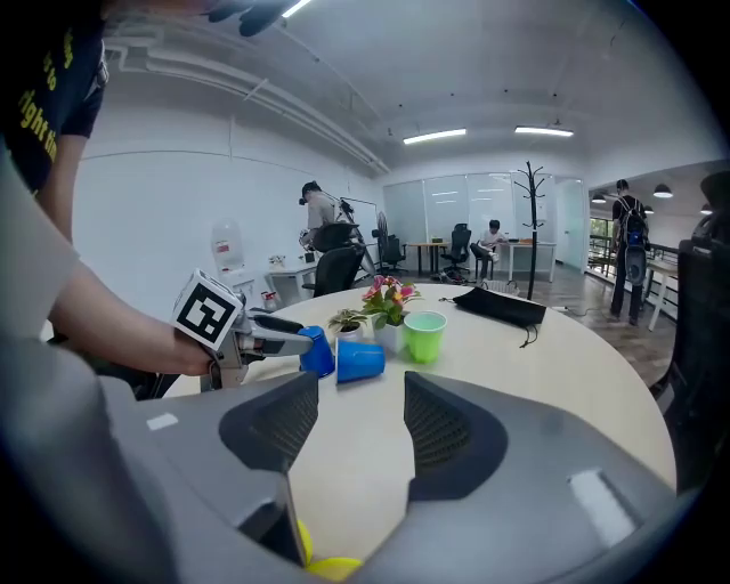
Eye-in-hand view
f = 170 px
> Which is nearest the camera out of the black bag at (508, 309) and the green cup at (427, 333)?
The green cup.
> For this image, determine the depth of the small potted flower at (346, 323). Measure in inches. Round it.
13 inches.
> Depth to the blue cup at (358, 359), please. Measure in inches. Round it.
10 inches.
